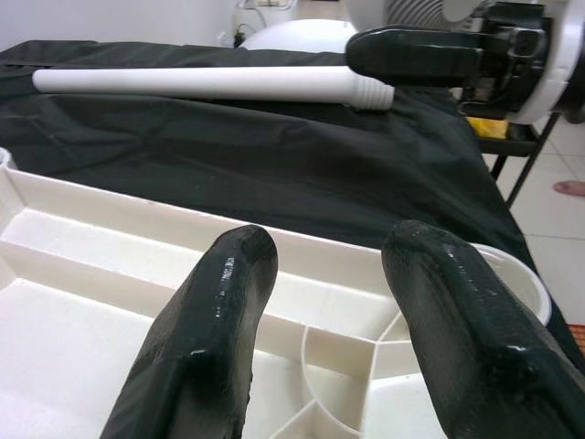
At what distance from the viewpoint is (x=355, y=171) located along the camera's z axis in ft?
0.956

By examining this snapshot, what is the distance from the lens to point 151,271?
210mm

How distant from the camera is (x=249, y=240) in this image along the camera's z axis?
0.285 feet

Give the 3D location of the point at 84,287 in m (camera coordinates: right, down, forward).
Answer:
(-0.115, 0.038, 0.201)

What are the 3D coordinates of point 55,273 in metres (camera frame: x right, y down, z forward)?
(-0.133, 0.031, 0.203)

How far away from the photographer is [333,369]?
167mm

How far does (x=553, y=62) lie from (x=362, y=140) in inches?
6.18

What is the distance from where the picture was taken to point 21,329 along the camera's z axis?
0.188m

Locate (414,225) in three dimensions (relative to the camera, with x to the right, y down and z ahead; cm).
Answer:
(2.9, 0.2, 9.0)

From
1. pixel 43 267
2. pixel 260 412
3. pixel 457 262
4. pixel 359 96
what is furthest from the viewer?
pixel 359 96

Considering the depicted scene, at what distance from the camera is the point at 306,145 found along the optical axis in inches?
12.46

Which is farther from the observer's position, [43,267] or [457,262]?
[43,267]

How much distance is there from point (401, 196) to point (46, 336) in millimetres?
233

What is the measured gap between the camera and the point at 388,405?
0.148 m

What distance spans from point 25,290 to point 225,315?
20.1 centimetres

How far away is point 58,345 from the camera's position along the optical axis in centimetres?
18.2

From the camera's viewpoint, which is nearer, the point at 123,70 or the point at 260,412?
the point at 260,412

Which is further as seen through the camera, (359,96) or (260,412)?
(359,96)

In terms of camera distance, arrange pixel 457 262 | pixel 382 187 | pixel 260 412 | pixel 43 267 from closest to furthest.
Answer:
pixel 457 262 < pixel 260 412 < pixel 43 267 < pixel 382 187

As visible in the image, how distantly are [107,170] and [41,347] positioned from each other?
0.494ft

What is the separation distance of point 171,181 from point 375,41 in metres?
0.173

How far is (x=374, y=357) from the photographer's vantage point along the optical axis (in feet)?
0.522

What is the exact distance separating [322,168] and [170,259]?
13.8cm
